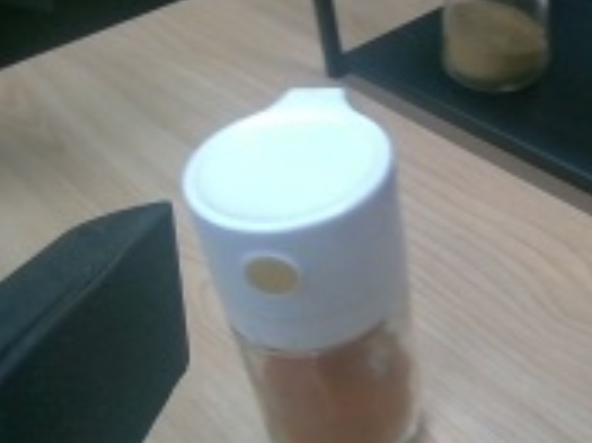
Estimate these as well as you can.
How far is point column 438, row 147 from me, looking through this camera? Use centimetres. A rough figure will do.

around 44 centimetres

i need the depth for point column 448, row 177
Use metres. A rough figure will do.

around 0.42 metres

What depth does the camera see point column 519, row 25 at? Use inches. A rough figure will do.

around 16 inches

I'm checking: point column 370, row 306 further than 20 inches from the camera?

no

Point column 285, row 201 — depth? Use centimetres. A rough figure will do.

around 20 centimetres

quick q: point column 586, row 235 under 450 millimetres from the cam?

yes

